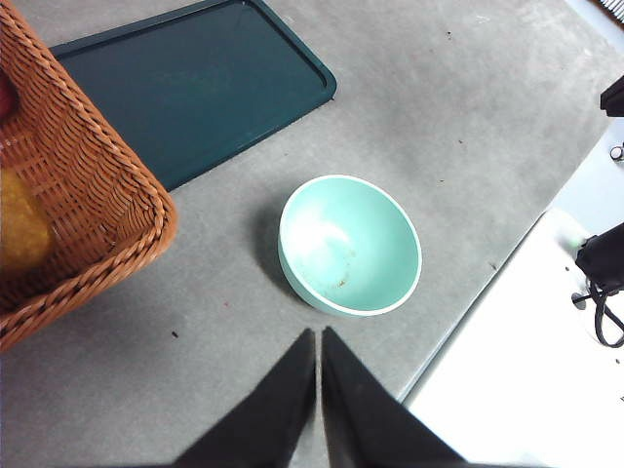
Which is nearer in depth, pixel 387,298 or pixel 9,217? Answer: pixel 9,217
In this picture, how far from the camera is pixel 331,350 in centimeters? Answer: 10.6
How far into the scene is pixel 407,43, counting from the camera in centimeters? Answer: 58.4
